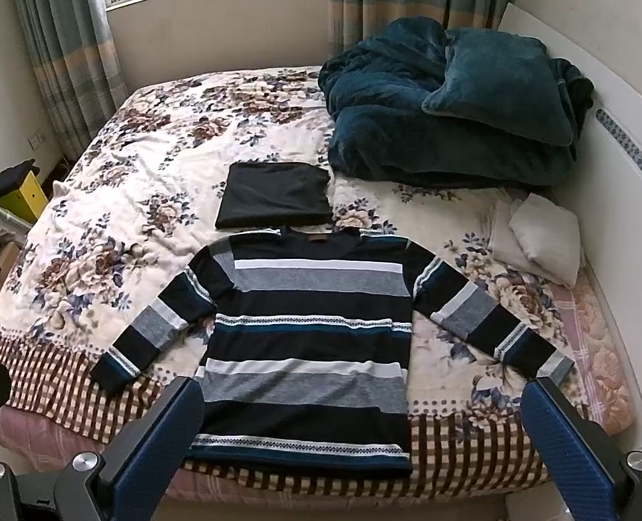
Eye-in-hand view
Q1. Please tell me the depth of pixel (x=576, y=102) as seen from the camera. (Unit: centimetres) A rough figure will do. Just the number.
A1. 91

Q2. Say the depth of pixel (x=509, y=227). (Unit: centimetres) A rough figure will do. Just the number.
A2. 100

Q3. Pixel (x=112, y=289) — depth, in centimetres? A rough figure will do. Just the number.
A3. 96

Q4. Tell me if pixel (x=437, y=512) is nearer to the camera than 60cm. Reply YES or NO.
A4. NO

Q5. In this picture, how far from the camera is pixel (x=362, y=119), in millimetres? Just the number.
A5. 1098

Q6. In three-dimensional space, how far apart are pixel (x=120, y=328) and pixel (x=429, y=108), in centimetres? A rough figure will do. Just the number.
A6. 101

